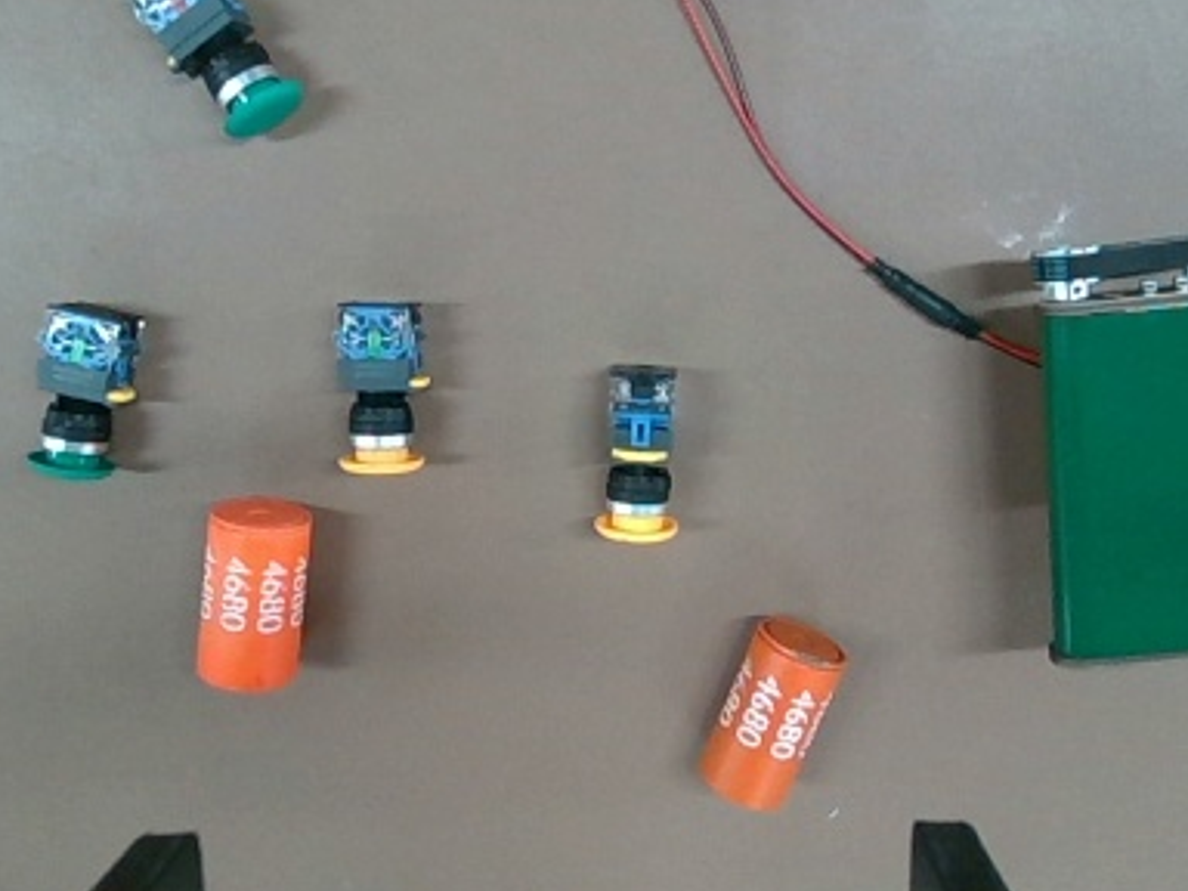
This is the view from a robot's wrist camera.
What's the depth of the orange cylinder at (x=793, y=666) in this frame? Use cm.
54.6 cm

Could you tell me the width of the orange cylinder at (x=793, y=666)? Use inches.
1.7 in

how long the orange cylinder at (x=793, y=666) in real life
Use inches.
3.5 in

